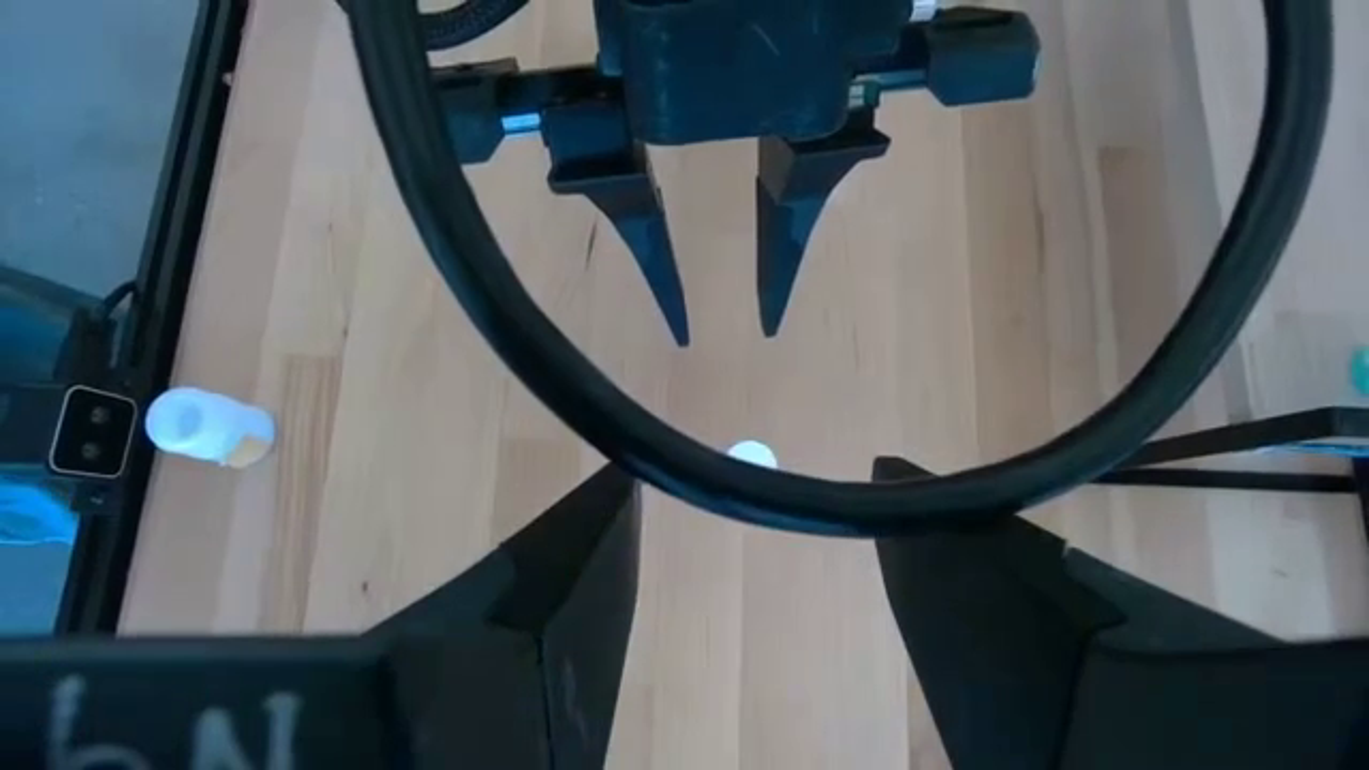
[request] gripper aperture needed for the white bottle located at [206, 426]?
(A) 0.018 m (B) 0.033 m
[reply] B
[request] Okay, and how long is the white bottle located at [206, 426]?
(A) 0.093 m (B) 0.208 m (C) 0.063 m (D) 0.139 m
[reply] C
